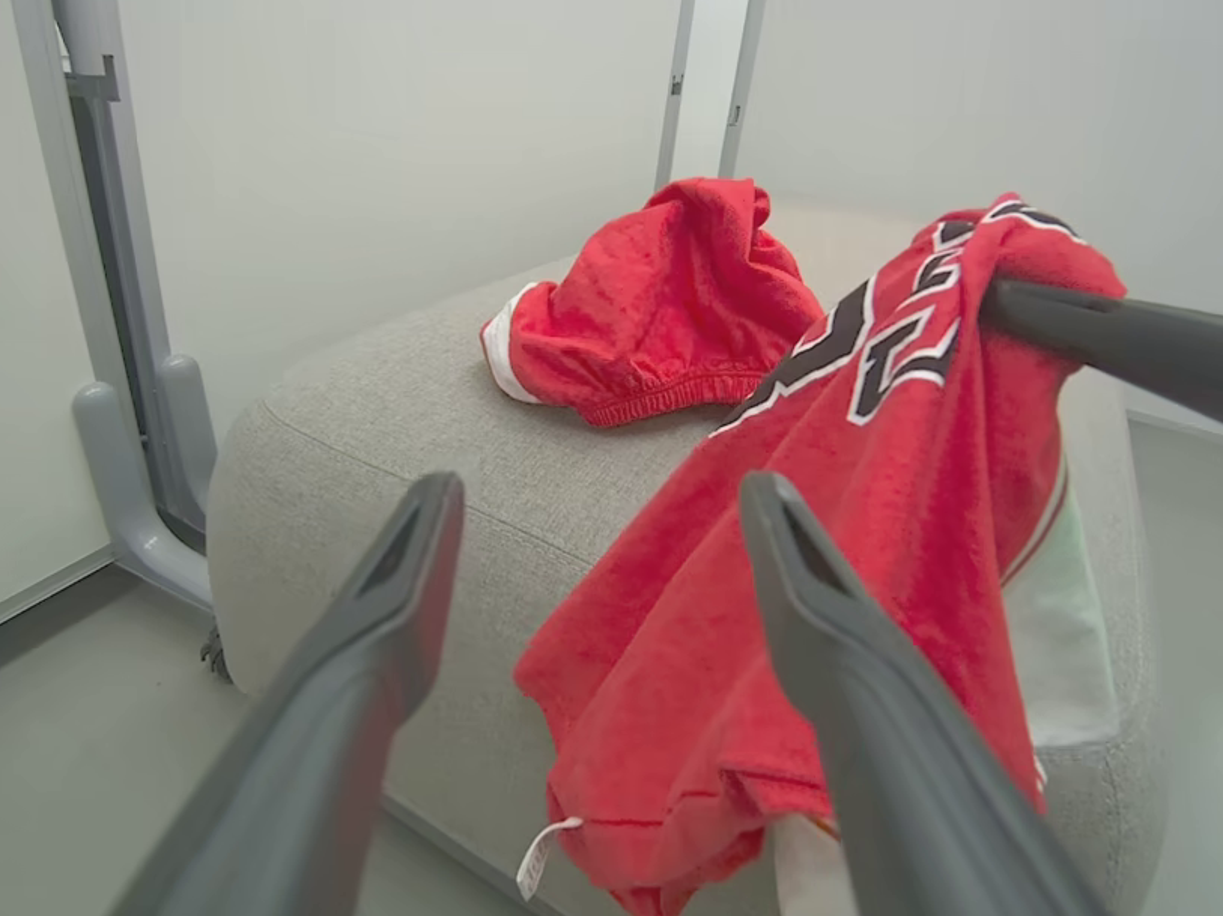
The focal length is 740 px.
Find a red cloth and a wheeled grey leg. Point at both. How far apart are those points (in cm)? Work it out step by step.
Red cloth: pixel (600, 349), depth ≈ 38.6 cm
Wheeled grey leg: pixel (152, 552), depth ≈ 70.4 cm
Offset across the image ≈ 47.6 cm
Depth offset = 70.4 - 38.6 = 31.8 cm
Straight-line distance = sqrt(offset across the image^2 + depth offset^2) = sqrt(47.6^2 + 31.8^2) = 57.2 cm
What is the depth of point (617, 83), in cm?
127.5
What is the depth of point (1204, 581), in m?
0.95
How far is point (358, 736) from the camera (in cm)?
7.0
